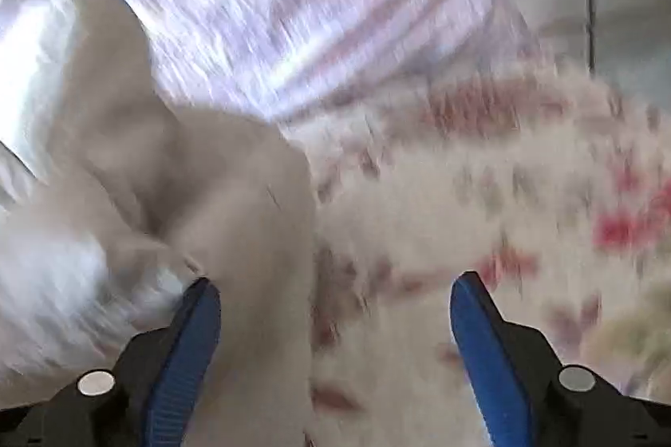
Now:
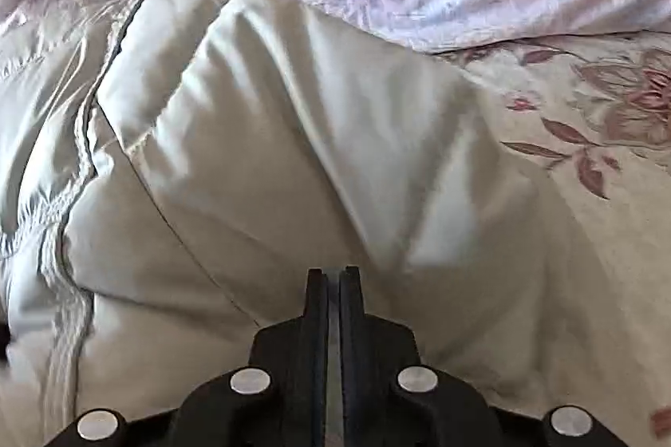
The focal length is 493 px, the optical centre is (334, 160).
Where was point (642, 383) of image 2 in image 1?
[402, 269]
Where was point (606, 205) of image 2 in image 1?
[380, 182]
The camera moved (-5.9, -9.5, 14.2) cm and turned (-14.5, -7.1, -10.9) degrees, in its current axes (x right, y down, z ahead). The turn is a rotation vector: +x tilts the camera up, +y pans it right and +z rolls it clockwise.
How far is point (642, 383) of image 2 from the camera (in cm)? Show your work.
Same point in image 1: (402, 269)
Lens distortion: too large to triangulate
Estimated depth ≈ 16.7 cm
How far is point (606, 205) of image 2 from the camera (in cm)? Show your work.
Same point in image 1: (380, 182)
Lens distortion: too large to triangulate
Estimated depth ≈ 24.2 cm
